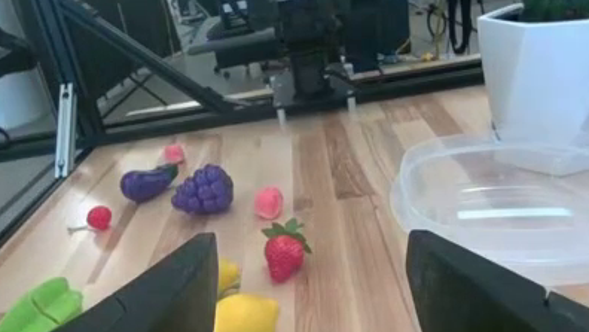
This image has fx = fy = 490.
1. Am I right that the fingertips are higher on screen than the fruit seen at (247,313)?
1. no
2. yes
2
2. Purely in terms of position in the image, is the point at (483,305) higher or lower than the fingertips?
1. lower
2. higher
1
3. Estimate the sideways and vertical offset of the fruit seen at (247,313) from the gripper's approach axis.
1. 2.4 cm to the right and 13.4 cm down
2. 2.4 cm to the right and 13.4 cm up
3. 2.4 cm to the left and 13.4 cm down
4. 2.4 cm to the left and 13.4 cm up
3
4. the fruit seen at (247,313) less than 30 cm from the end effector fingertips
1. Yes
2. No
1
